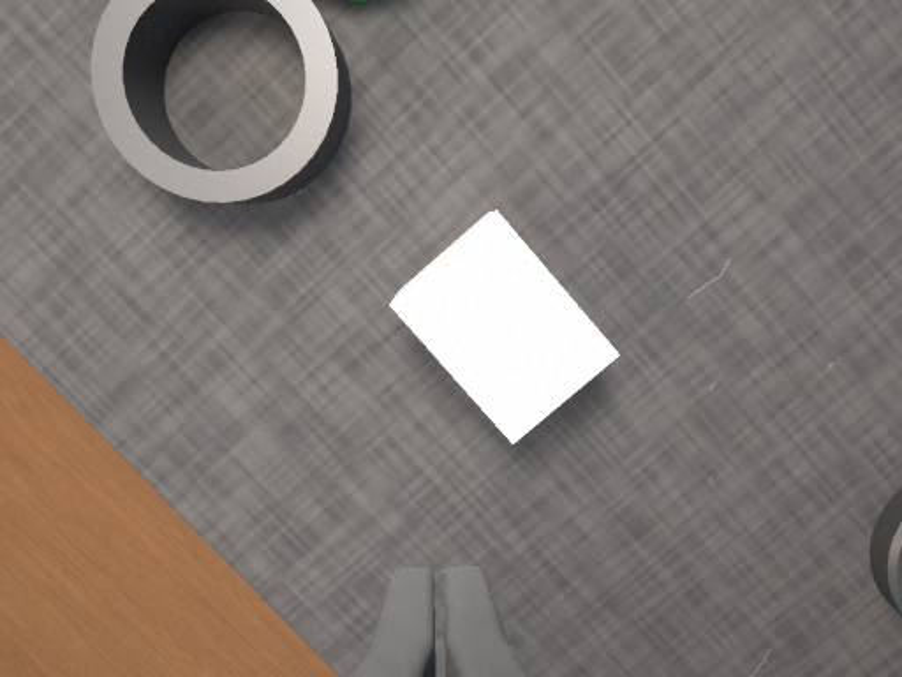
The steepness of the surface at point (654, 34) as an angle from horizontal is 0 degrees.
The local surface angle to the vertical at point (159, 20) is 0 degrees.
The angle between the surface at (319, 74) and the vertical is 90 degrees.
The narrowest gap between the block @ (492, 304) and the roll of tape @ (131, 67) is 67 mm.
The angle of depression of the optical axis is 81 degrees.
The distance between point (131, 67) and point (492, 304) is 183 mm.
